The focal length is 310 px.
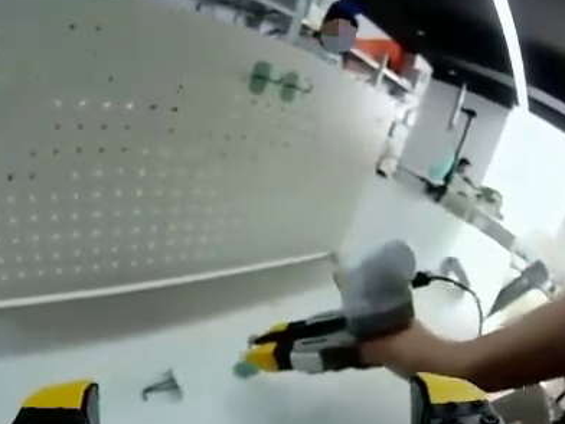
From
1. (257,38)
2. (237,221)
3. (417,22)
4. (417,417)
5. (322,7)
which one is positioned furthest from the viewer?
(417,22)

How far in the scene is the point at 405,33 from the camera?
3.720 metres

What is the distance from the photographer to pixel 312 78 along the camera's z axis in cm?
41.1

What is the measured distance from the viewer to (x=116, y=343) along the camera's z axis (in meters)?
0.297

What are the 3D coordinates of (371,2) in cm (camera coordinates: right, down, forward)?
(118.3, -266.9, 311.0)

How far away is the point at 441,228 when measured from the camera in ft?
4.295

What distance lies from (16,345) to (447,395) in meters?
0.397

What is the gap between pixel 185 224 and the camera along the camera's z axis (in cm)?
39.7

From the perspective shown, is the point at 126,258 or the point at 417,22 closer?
the point at 126,258

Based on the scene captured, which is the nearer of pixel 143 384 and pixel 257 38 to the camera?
pixel 143 384

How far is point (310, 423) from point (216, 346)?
0.498ft

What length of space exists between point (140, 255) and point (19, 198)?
181 mm

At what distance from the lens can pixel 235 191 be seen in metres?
0.426

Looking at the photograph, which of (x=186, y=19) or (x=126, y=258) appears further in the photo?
(x=126, y=258)

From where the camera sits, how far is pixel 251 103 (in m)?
0.372

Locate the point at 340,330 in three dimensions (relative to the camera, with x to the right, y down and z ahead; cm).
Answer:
(6.1, 11.7, 28.7)

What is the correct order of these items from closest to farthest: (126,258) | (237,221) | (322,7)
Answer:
(126,258)
(237,221)
(322,7)

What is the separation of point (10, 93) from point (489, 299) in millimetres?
1135

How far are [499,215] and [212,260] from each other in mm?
3709

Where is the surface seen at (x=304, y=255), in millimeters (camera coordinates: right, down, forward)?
(47, 90, 628)

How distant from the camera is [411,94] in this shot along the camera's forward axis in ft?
14.312

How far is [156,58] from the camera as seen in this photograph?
0.883 feet

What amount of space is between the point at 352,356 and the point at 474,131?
5756 millimetres
